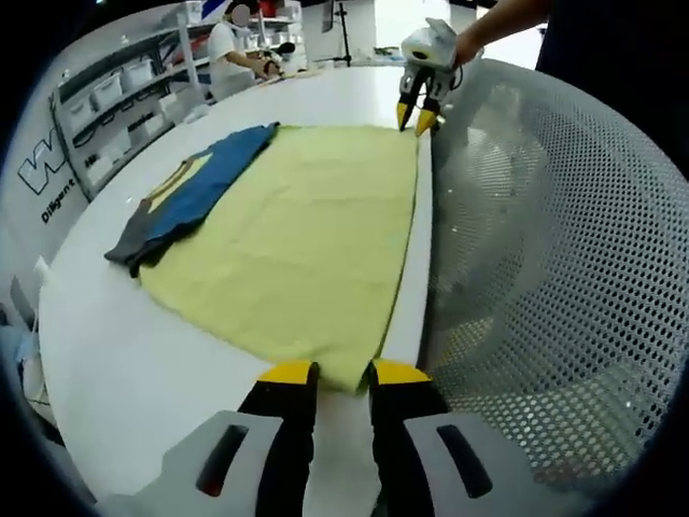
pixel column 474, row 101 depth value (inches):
9
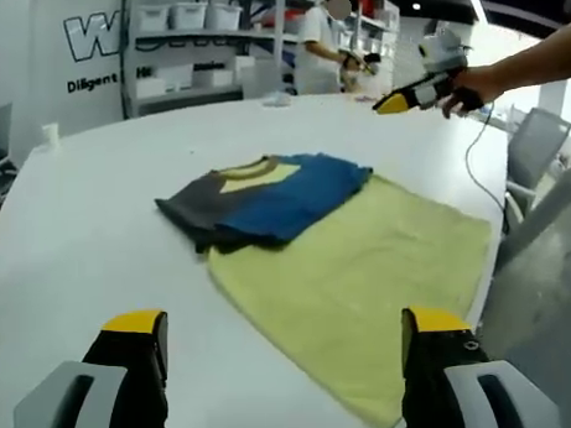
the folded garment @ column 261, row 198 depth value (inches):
15
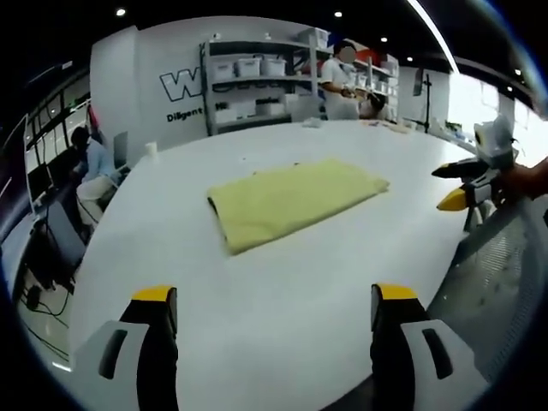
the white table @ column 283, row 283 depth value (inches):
8
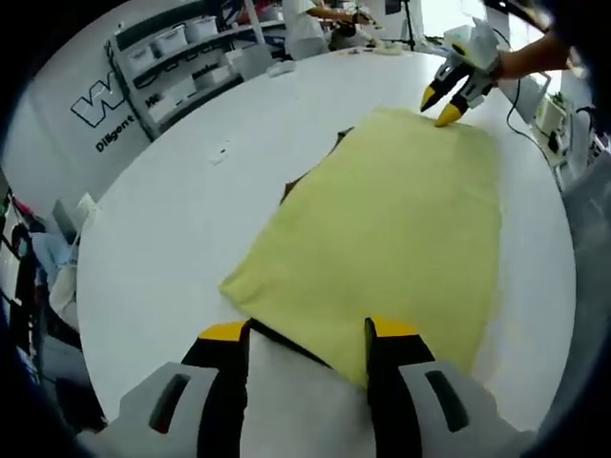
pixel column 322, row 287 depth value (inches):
6
